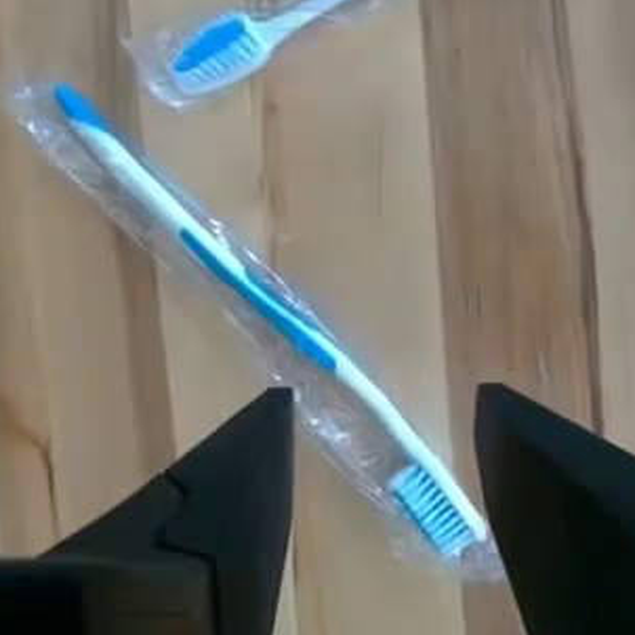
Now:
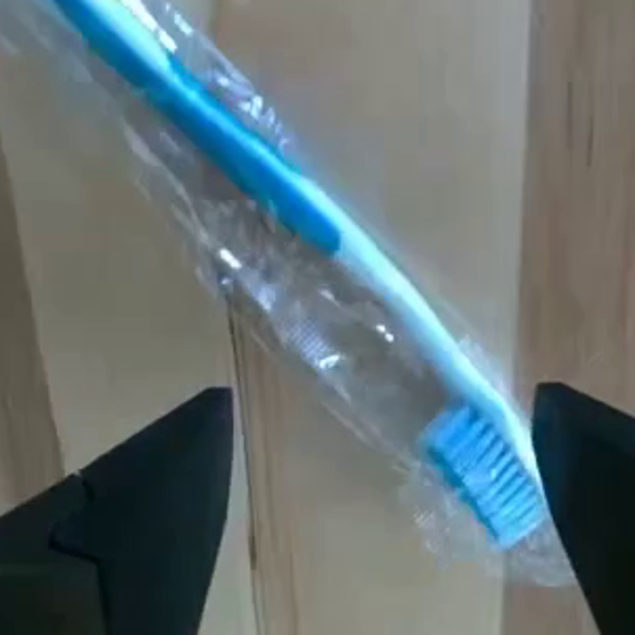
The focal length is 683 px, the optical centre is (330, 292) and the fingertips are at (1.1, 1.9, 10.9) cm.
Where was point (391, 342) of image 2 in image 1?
[372, 426]
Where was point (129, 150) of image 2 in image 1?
[224, 318]
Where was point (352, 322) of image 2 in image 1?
[348, 413]
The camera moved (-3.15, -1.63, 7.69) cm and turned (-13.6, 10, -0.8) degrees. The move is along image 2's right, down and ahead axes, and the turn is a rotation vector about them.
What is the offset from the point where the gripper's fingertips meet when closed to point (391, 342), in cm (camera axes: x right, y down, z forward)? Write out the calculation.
In image 1: (372, 426)
Lens distortion: small
Without the rotation = (372, 426) rotated by (13.6, -10, 0.8) degrees = (251, 262)
Disparity in x = 251 - 391 = -140 px
Pixels from centre = 251 - 330 = -79 px
Depth = (focal length × move right - pixels from centre × move ahead) / disparity = (683 × (-3.15) - (-79) × 7.69) / (-140) = (-2151.45 - (-607.51)) / (-140) = -1543.94 / (-140) = 11.0 cm
Right of the camera = (x - centre x) × depth / focal length = (391 - 330) × 11.0 / 683 = 1.0 cm
Down from the camera = (y - centre y) × depth / focal length = (342 - 292) × 11.0 / 683 = 0.8 cm
Offset = (right, down, depth) - fingertips = (1.0, 0.8, 11.0) - (1.1, 1.9, 10.9) = (-0.1, -1.1, 0.1) cm
Between the fingers? yes
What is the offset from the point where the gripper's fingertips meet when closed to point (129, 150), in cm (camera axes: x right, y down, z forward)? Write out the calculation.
In image 1: (224, 318)
Lens distortion: small
Without the rotation = (224, 318) rotated by (13.6, -10, 0.8) degrees = (94, 149)
Disparity in x = 94 - 129 = -35 px
Pixels from centre = 94 - 330 = -236 px
Depth = (focal length × move right - pixels from centre × move ahead) / disparity = (683 × (-3.15) - (-236) × 7.69) / (-35) = (-2151.45 - (-1814.84)) / (-35) = -336.61 / (-35) = 9.6 cm
Right of the camera = (x - centre x) × depth / focal length = (129 - 330) × 9.6 / 683 = -2.8 cm
Down from the camera = (y - centre y) × depth / focal length = (150 - 292) × 9.6 / 683 = -2.0 cm
Offset = (right, down, depth) - fingertips = (-2.8, -2.0, 9.6) - (1.1, 1.9, 10.9) = (-3.9, -3.9, -1.3) cm
Between the fingers? no
